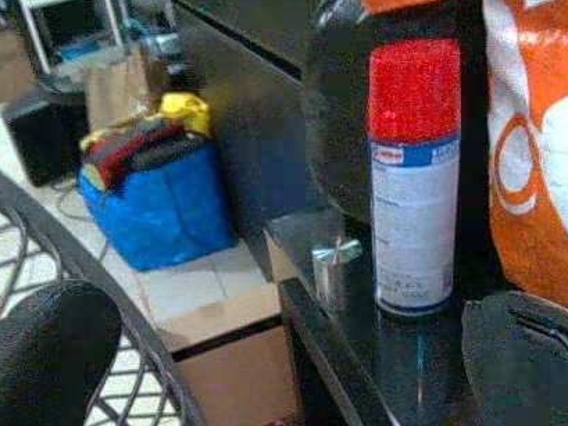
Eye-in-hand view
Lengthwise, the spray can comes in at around 19.0 cm.
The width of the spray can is 5.7 cm.
